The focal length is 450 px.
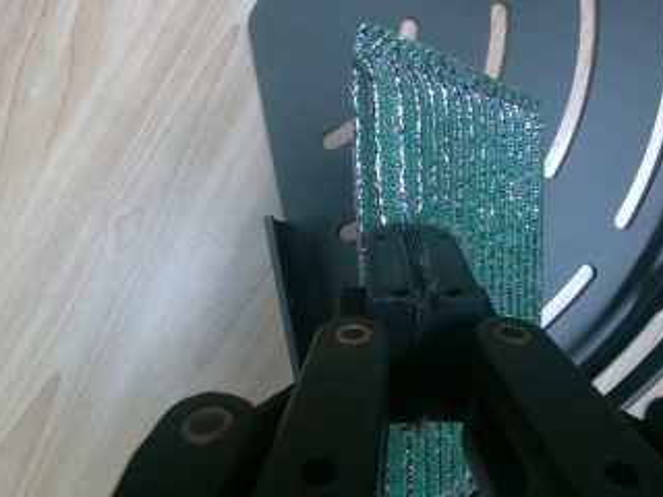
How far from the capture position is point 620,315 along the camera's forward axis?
0.625 feet

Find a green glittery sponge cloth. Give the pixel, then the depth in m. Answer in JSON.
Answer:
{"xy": [448, 156], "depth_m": 0.136}

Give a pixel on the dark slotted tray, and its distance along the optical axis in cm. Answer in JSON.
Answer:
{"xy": [649, 114], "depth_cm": 18.8}

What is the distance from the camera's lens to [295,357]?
16.1 centimetres

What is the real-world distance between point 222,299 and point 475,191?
12.0 cm

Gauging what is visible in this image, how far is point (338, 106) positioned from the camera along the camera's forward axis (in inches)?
7.78

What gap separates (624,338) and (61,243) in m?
0.253

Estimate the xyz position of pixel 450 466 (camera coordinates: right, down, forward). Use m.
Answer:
(0.031, 0.057, 0.115)

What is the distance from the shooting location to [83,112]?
0.207 m

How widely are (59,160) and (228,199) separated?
7.8cm

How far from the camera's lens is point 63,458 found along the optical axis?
0.691 ft

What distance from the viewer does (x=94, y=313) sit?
20.9cm

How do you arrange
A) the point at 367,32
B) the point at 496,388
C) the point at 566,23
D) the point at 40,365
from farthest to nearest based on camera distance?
the point at 40,365
the point at 566,23
the point at 367,32
the point at 496,388

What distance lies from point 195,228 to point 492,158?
0.129 metres

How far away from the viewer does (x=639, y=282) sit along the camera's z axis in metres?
0.189

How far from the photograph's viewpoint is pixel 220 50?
0.664 feet

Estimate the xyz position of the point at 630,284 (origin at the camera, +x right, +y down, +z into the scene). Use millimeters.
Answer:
(133, 16, 190)

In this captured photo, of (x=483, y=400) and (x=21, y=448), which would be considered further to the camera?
(x=21, y=448)

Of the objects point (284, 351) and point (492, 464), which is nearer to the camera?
point (492, 464)
